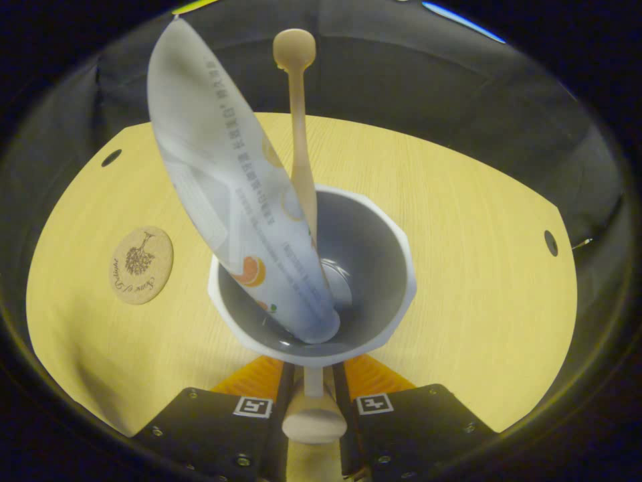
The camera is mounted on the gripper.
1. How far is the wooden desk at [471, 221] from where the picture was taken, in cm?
It's roughly 21.7 cm from the lens.
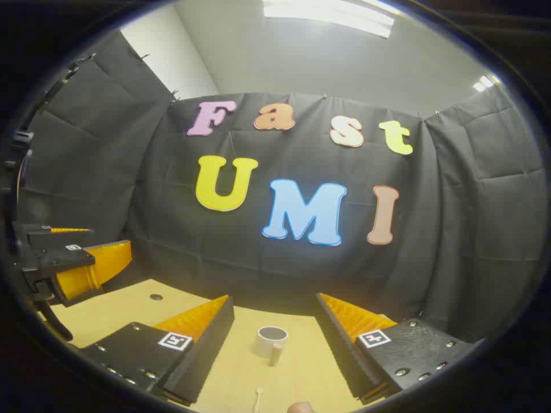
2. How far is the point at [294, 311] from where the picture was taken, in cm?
It's roughly 72.9 cm from the lens.
